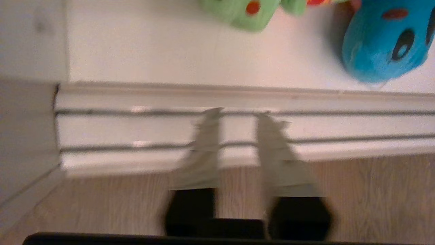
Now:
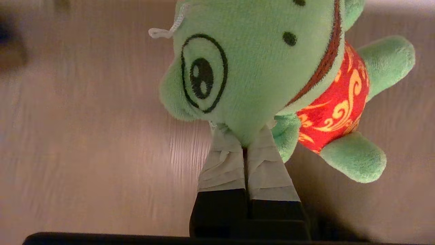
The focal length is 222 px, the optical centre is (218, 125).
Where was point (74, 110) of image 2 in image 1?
out of view
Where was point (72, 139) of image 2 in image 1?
out of view
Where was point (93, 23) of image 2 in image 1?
[97, 187]
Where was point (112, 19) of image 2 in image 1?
[121, 179]
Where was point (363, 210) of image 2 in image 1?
out of view
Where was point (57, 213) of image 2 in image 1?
out of view
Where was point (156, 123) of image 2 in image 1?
out of view
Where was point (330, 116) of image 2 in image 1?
out of view
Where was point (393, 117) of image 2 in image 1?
out of view
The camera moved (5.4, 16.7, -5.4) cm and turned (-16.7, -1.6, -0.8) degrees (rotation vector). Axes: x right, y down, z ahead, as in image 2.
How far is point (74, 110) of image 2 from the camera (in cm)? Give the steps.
Match in image 1: out of view, so can't triangulate
Depth by eye ≈ 42.5 cm
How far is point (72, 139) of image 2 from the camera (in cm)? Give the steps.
Match in image 1: out of view, so can't triangulate
Depth by eye ≈ 44.7 cm
